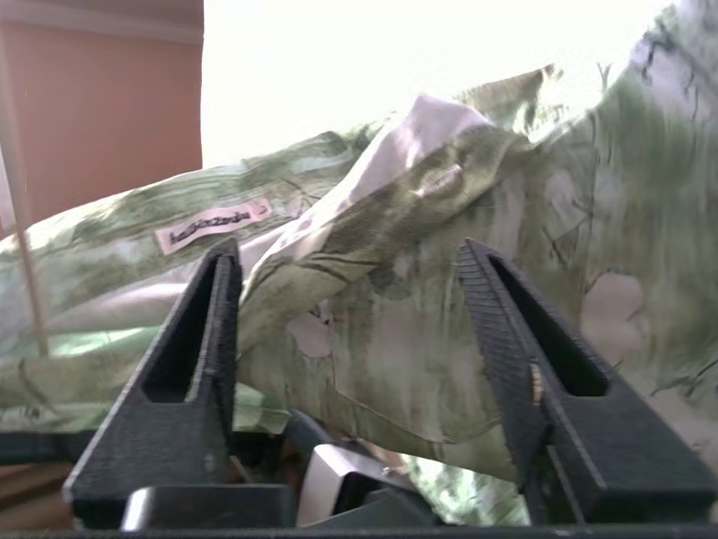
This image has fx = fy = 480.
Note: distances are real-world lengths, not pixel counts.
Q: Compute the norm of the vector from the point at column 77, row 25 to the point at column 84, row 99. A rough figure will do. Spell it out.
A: Eighteen centimetres
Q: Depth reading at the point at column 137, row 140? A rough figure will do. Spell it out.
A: One hundred thirty centimetres
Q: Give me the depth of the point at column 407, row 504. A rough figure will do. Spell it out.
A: Forty-seven centimetres
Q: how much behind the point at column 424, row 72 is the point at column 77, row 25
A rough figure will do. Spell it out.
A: Seventy-four centimetres
